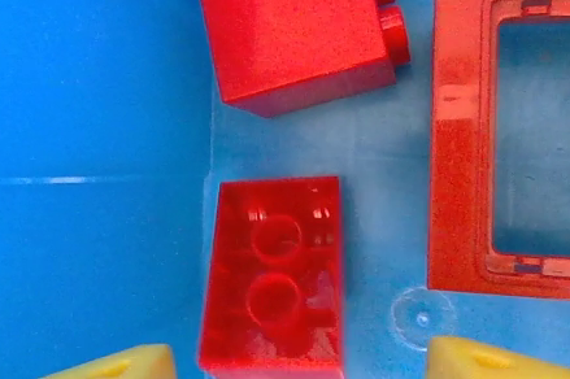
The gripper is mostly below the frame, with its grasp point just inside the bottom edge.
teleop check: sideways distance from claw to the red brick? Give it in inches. Left by 0.2 inches.
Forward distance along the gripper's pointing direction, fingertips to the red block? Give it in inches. Approx. 1.8 inches.
